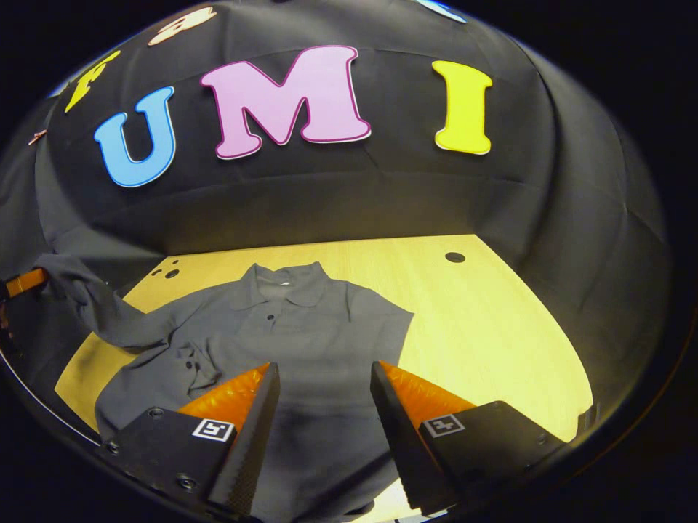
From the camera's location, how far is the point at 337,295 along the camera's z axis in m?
0.45

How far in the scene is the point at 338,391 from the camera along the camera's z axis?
260mm

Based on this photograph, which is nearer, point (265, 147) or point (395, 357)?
point (395, 357)

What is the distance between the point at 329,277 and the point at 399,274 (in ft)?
0.51

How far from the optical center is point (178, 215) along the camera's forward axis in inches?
21.20

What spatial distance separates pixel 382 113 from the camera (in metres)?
0.41

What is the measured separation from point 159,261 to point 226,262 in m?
0.37

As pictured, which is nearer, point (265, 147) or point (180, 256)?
point (265, 147)

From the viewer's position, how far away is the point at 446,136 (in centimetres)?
44.8

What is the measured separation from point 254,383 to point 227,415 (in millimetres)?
37

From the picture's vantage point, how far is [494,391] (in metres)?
0.22

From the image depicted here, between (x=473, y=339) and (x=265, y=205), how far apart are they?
1.880ft

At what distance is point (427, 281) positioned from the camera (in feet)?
1.54

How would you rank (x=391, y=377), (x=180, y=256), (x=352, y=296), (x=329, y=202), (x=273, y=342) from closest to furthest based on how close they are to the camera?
(x=391, y=377)
(x=273, y=342)
(x=352, y=296)
(x=329, y=202)
(x=180, y=256)

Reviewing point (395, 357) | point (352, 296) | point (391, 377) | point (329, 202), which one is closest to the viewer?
point (391, 377)

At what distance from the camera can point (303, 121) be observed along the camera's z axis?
0.41 m

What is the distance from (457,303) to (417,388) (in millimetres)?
337

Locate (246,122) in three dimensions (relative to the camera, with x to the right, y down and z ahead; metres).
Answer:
(-0.211, -0.353, 0.389)

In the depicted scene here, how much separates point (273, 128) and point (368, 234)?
409 mm

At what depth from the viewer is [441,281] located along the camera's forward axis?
18.27 inches

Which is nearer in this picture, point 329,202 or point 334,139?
point 334,139

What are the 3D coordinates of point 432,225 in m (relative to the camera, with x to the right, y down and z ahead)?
(0.245, -0.119, 0.646)

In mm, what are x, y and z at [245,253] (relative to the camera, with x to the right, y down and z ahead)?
(-312, -30, 656)
